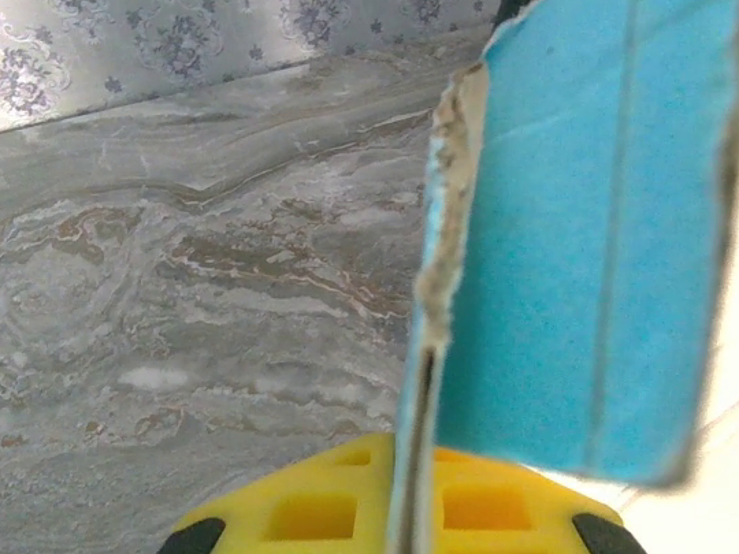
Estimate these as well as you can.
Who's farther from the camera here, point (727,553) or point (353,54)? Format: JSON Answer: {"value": "point (353,54)"}
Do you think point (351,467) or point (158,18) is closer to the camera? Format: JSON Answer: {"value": "point (351,467)"}
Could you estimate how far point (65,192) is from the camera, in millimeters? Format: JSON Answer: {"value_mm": 356}
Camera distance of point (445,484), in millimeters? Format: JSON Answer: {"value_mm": 72}
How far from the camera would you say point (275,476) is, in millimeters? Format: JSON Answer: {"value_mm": 75}
